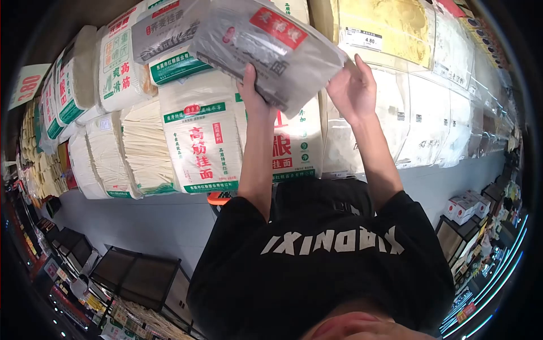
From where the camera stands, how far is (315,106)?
44.7cm

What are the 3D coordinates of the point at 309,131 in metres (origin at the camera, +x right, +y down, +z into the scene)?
(0.113, -0.105, 0.467)

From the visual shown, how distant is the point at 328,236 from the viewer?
27.3 cm

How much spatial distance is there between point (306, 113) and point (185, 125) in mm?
348

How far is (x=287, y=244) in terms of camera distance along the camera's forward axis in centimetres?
27.0

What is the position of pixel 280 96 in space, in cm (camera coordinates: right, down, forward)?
(2.1, -12.8, 28.4)

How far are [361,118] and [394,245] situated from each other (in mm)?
239

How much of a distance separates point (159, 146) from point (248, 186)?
384 millimetres

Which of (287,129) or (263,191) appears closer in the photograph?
(263,191)

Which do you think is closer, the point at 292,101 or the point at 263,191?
the point at 292,101

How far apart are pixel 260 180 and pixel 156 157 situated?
417 mm

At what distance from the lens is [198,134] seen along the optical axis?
47.3cm

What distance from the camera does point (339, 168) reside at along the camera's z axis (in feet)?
1.93

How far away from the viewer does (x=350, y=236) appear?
0.27m

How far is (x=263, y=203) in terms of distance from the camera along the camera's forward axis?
15.77 inches

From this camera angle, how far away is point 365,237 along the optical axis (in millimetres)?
250

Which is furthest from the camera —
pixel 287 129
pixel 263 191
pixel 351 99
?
pixel 287 129

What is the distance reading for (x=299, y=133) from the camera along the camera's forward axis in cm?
47.0

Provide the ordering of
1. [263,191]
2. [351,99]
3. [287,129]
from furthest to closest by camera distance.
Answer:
1. [287,129]
2. [263,191]
3. [351,99]

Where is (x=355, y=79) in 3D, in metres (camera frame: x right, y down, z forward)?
(0.149, -0.154, 0.243)

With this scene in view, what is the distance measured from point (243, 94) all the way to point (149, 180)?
0.53 metres

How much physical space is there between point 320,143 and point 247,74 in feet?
1.01
